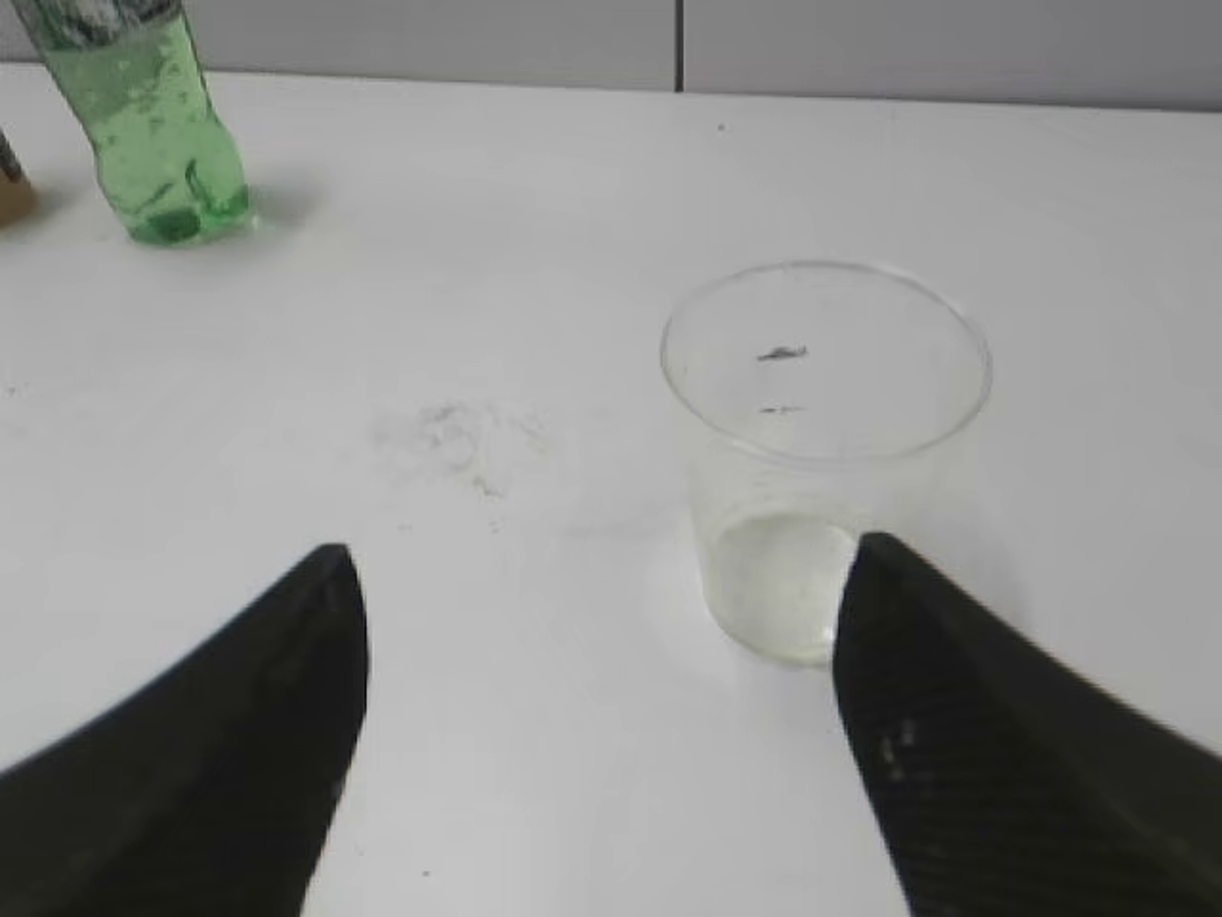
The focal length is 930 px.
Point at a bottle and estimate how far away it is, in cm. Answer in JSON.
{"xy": [121, 58], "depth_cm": 37.4}
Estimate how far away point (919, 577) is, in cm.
10.8
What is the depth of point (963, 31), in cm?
47.2
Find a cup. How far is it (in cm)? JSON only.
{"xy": [829, 381], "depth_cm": 27.0}
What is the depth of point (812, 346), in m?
0.259
